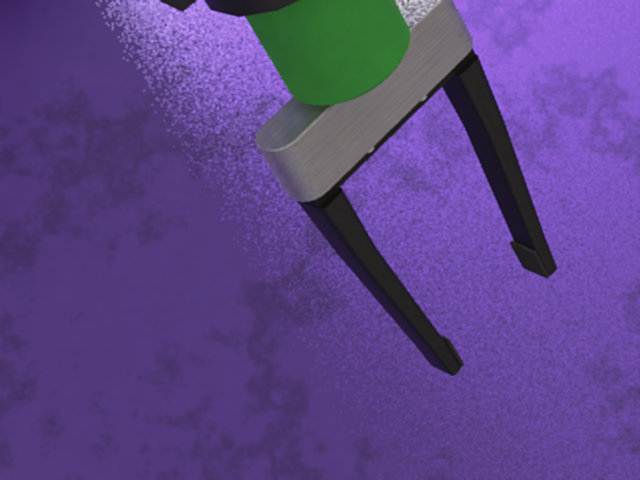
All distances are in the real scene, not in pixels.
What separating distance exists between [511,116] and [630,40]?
92 millimetres

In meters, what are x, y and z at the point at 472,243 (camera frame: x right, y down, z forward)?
(0.095, 0.002, 1.492)

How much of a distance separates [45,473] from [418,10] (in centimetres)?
53.0

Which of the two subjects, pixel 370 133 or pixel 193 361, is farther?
pixel 193 361

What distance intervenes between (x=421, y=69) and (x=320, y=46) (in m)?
0.07

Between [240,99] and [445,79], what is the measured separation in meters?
0.48

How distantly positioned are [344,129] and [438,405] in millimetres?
478

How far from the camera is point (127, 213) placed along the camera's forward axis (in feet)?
4.91

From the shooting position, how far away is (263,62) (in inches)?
59.91

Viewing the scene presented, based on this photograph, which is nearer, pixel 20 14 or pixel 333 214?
pixel 333 214

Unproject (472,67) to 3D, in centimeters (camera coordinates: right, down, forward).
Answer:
(6.7, -7.5, 105.2)

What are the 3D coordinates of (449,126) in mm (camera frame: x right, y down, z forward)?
(81, -71, 1512)

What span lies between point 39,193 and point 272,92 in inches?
6.28

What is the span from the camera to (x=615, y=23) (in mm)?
1529

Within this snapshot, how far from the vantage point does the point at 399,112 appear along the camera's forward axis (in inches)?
40.63

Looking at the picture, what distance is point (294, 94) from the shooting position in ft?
3.33

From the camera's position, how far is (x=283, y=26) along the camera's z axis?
978mm

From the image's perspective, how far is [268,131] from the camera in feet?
3.33

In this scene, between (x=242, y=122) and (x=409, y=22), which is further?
(x=242, y=122)

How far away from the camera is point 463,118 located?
1079 mm

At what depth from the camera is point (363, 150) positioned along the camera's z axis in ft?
3.37
